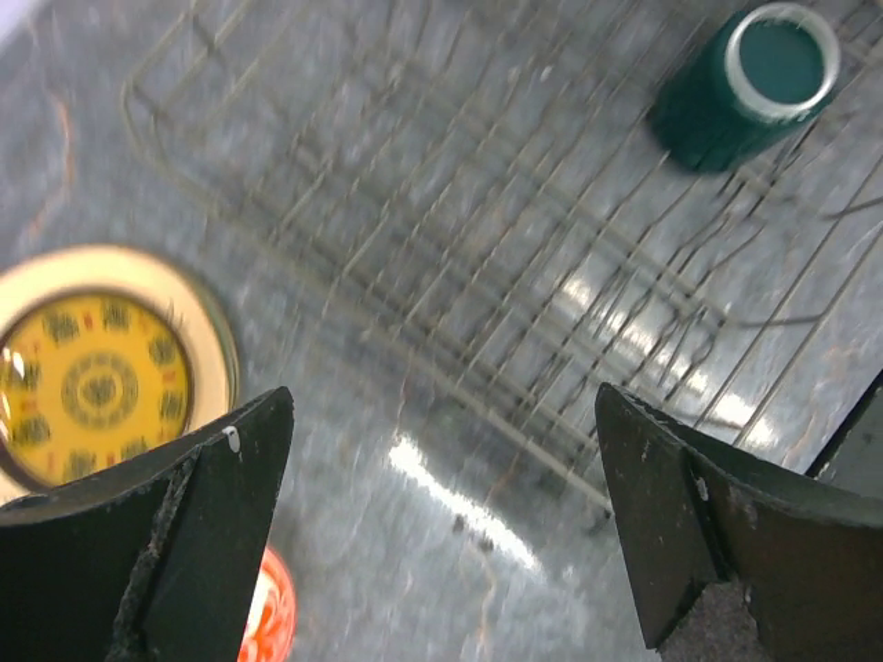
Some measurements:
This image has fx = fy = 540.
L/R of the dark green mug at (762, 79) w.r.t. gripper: right
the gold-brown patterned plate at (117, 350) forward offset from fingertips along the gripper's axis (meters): 0.16
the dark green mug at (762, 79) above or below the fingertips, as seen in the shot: above
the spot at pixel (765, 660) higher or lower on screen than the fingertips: lower
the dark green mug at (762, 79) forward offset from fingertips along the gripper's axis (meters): 0.25
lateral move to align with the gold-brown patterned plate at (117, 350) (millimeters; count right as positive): -237
